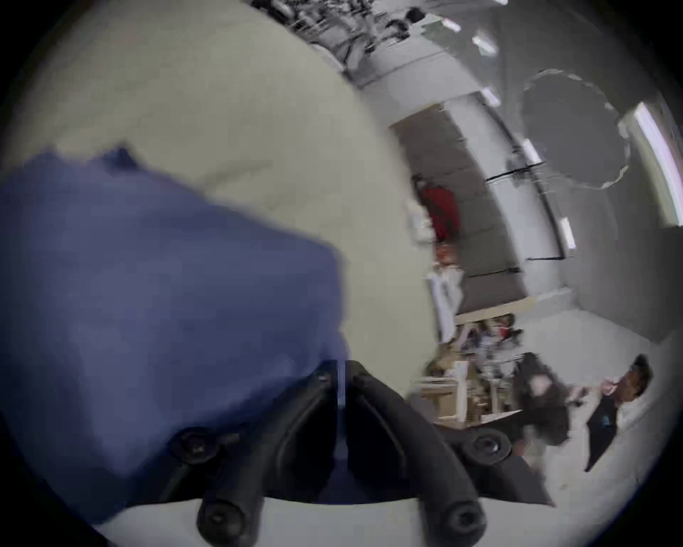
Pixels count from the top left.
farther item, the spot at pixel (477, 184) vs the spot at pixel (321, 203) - The spot at pixel (477, 184)
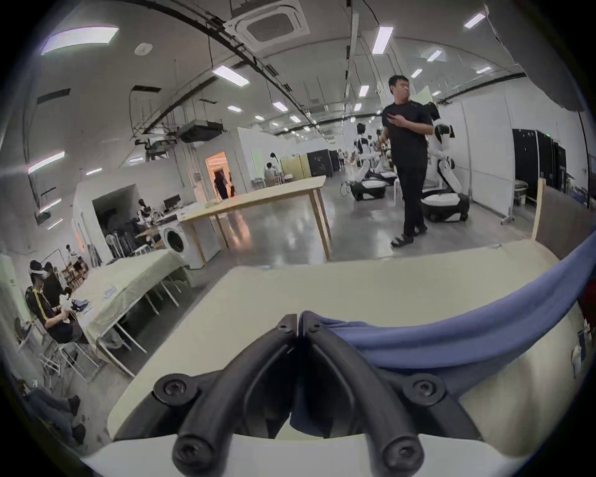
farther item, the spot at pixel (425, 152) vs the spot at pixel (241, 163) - The spot at pixel (241, 163)
